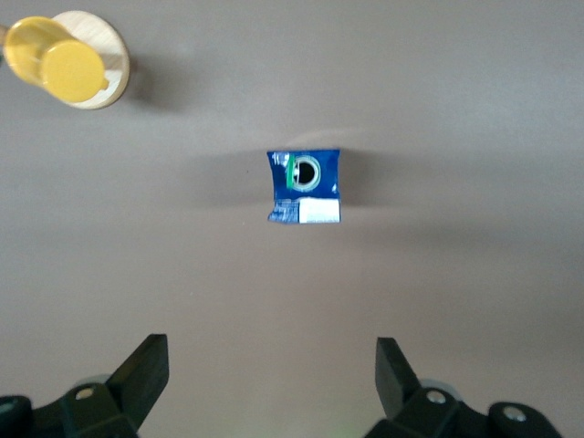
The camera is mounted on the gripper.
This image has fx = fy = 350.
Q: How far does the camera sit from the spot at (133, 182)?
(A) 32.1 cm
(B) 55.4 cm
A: B
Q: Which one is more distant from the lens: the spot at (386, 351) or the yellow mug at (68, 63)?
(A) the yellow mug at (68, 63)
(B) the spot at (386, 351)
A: A
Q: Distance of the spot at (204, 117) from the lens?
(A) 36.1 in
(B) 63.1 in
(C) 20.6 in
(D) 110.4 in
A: C
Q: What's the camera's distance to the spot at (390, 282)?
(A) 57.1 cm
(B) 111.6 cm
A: A
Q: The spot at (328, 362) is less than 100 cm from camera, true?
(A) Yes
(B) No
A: A
